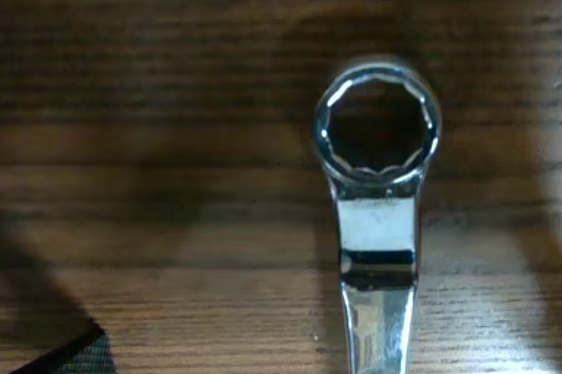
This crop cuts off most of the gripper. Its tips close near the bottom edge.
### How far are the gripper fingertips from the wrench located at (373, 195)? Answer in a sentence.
The distance from the fingertips to the wrench located at (373, 195) is 41mm.

